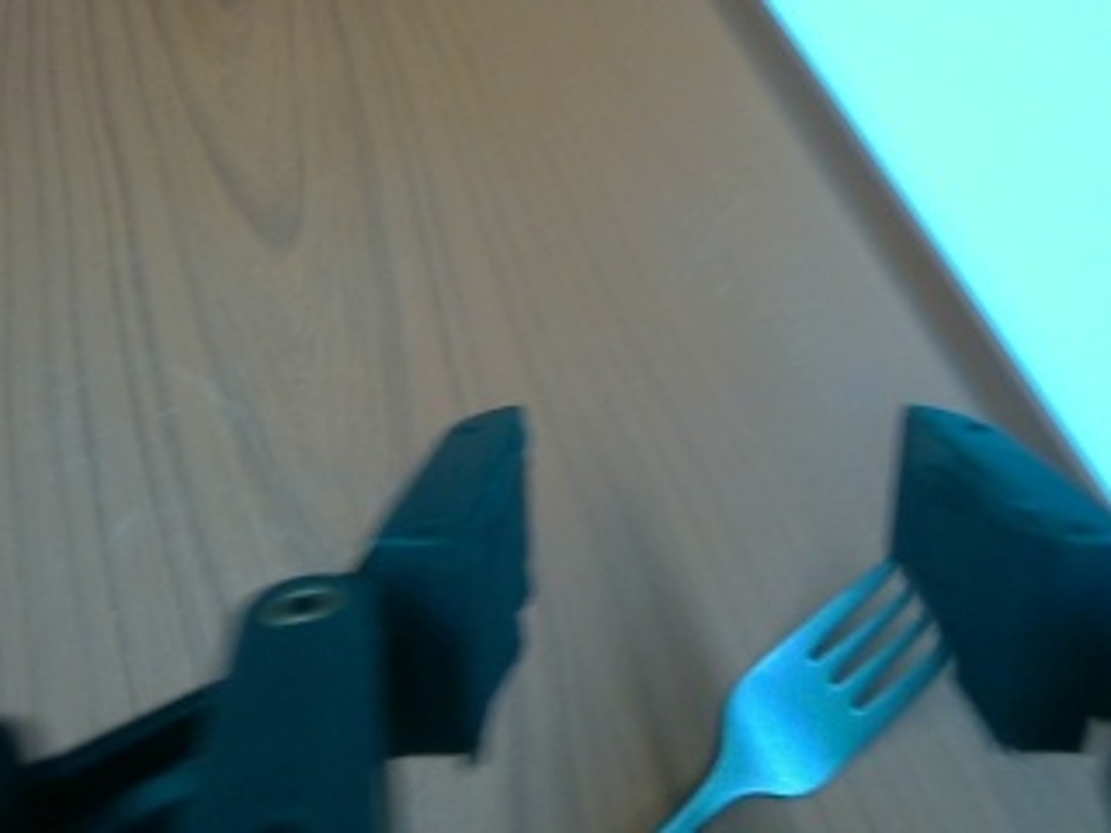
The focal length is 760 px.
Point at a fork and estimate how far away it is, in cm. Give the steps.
Position in the image: (814, 685)
Endpoints: (750, 669), (842, 768)
Apparent size = √((842 − 750)² + (768 − 669)²) = 135 px
Physical size ≈ 2.5 cm
Distance = focal length × physical size ÷ apparent size = 760 × 2.5 ÷ 135 = 14.1 cm
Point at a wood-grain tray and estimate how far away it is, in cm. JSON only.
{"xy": [171, 262], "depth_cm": 19.0}
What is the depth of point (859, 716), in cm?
14.7
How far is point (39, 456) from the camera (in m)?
0.165
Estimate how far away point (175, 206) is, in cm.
19.8
